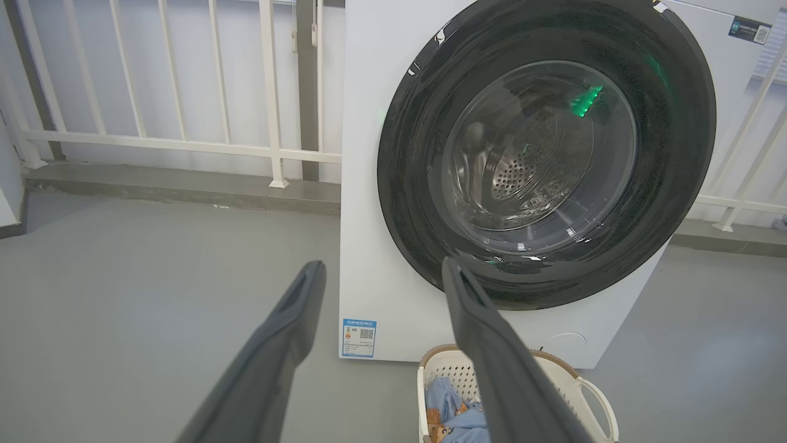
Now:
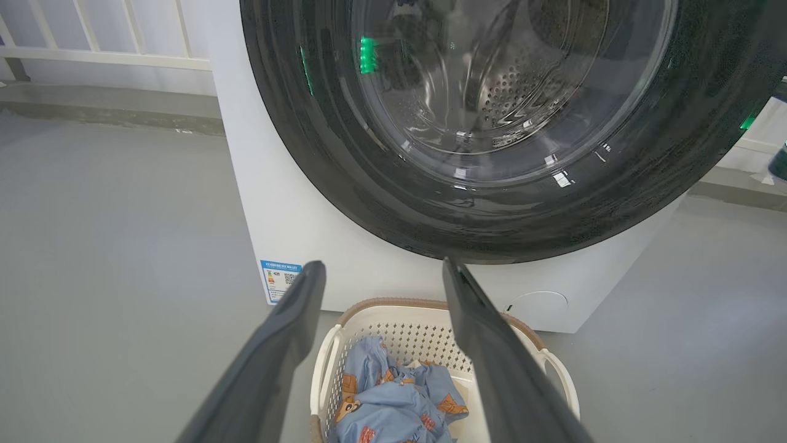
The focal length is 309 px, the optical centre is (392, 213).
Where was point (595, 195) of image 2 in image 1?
[602, 254]
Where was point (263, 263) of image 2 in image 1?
[345, 321]
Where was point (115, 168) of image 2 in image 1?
[163, 242]
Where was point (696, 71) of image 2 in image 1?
[656, 175]
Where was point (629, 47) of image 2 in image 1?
[612, 161]
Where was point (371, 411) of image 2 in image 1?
[463, 432]
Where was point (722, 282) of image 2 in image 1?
[702, 319]
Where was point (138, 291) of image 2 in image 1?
[215, 355]
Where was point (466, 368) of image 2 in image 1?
hidden
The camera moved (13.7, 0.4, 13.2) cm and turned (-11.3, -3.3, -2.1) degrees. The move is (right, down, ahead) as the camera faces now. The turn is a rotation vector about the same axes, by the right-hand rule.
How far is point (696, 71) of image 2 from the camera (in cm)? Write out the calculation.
In image 1: (656, 175)
Lens distortion: too large to triangulate
Depth ~ 25.4 cm
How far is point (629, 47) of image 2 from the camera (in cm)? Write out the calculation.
In image 1: (612, 161)
Lens distortion: too large to triangulate
Depth ~ 27.9 cm
